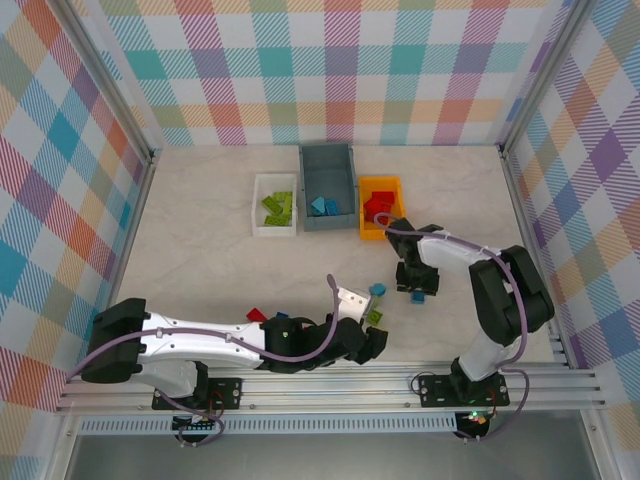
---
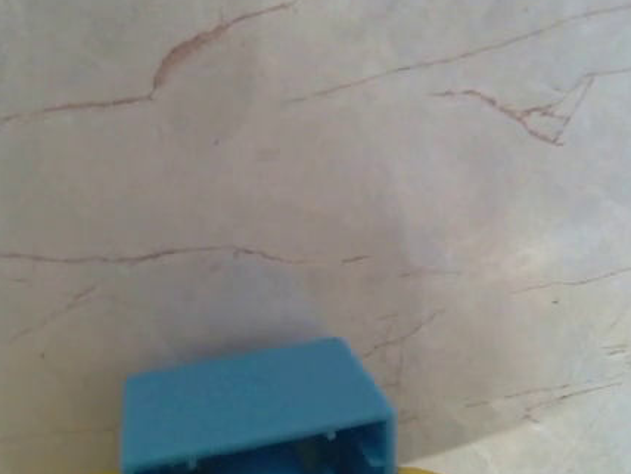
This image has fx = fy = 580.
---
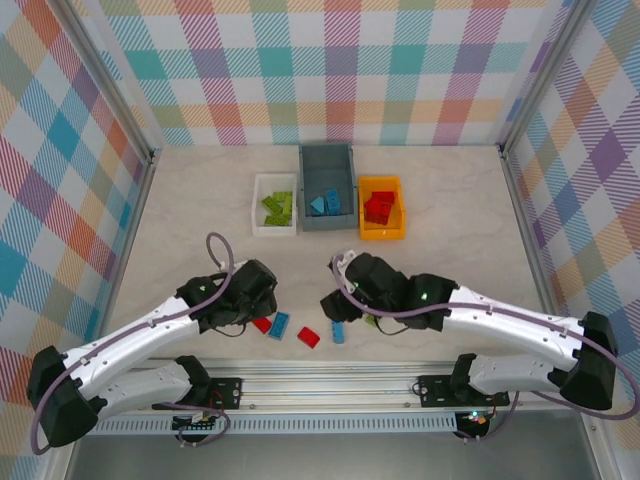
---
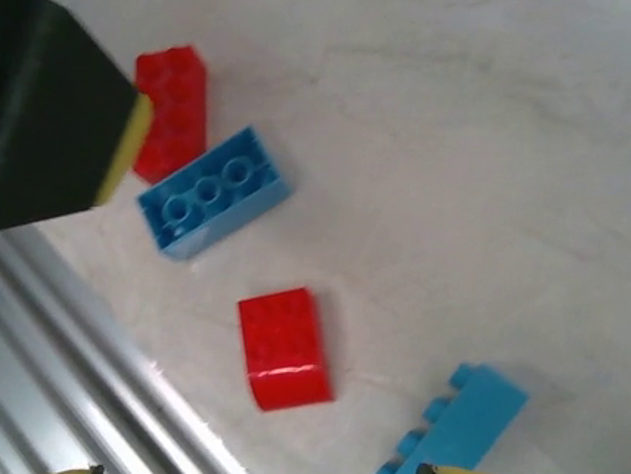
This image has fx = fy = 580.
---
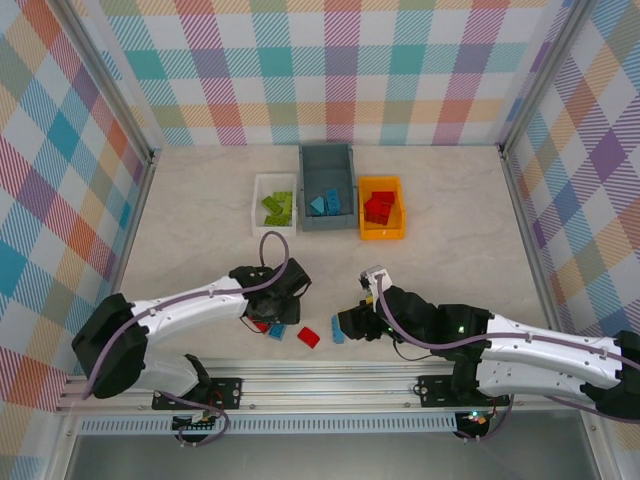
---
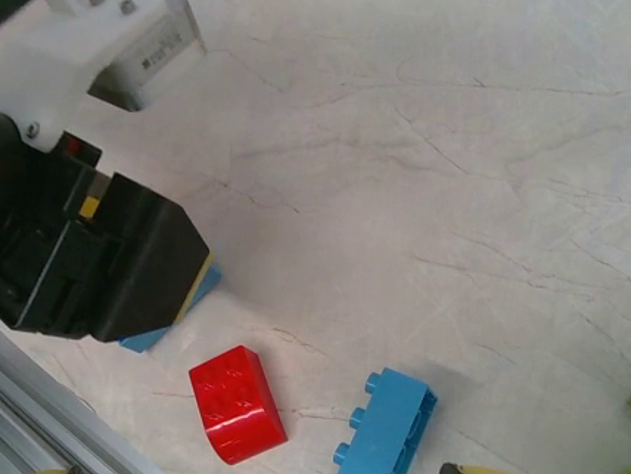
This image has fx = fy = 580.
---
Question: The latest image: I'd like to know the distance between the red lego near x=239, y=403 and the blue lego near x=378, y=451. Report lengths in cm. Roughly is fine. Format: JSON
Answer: {"value_cm": 7}

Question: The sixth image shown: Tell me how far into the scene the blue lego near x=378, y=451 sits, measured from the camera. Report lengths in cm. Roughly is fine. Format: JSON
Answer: {"value_cm": 23}

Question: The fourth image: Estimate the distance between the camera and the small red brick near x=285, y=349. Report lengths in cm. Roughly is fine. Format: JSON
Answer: {"value_cm": 23}

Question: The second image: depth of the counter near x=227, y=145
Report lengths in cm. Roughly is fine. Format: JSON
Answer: {"value_cm": 8}

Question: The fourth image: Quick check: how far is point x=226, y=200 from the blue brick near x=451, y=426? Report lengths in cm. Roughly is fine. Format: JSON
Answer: {"value_cm": 13}

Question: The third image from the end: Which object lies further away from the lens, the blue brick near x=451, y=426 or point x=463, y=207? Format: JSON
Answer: {"value": "point x=463, y=207"}

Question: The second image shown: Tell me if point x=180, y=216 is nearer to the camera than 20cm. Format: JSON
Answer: {"value": true}

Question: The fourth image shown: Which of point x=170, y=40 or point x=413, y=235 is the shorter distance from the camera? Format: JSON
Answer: {"value": "point x=413, y=235"}

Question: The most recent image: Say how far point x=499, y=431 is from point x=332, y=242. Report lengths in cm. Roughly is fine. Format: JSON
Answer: {"value_cm": 12}

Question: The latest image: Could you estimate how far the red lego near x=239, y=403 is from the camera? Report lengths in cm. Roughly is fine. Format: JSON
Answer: {"value_cm": 26}

